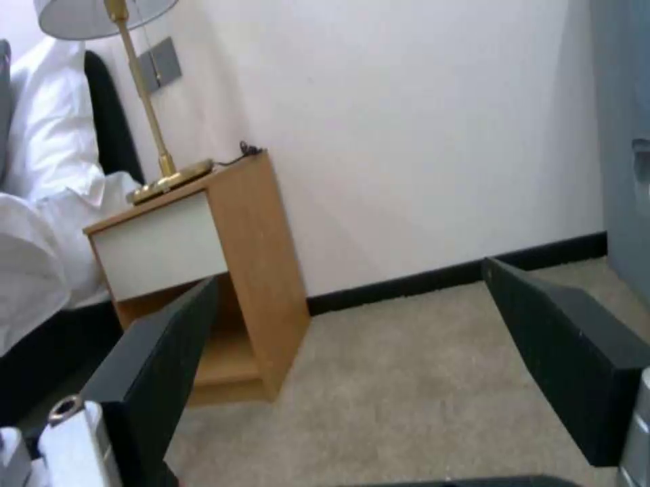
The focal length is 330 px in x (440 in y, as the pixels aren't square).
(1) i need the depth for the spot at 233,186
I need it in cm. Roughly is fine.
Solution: 79
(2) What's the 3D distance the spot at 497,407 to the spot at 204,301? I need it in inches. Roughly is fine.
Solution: 25
